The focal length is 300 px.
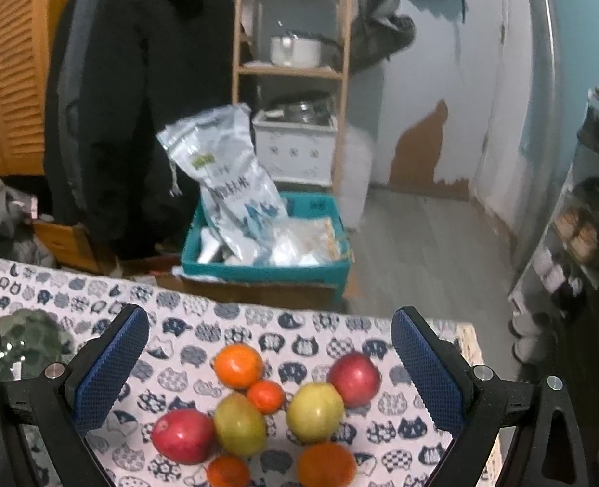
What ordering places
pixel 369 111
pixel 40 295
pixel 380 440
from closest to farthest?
pixel 380 440 → pixel 40 295 → pixel 369 111

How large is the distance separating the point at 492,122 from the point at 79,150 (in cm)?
191.9

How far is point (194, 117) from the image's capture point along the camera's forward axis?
1.822 ft

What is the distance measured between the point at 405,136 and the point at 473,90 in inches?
20.12

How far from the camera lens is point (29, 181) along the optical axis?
798 millimetres

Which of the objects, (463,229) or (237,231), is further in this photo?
(463,229)

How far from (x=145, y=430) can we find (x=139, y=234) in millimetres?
599

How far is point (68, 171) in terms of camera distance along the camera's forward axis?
577mm

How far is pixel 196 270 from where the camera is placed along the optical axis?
57.7 cm

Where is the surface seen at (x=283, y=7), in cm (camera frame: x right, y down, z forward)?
(-3.2, -79.6, 77.5)

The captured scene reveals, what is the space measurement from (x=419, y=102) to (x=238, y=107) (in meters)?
1.178

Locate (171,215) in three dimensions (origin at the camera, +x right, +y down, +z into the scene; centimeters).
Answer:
(-32.9, -7.1, 71.3)

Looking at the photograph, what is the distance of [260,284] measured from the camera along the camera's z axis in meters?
0.603

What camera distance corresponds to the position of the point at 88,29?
0.419 metres

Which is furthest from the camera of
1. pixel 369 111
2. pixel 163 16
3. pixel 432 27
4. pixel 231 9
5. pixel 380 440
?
pixel 432 27

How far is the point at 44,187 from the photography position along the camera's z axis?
852mm

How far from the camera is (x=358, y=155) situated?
1104mm

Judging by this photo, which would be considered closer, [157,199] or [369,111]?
[157,199]

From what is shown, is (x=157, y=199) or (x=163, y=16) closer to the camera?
(x=163, y=16)

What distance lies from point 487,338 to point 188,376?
0.986 metres

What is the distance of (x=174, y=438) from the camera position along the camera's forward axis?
0.246 m

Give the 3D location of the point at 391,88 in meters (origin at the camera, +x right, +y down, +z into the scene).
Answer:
(0.495, -0.790, 1.342)

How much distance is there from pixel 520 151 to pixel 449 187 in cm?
52.7
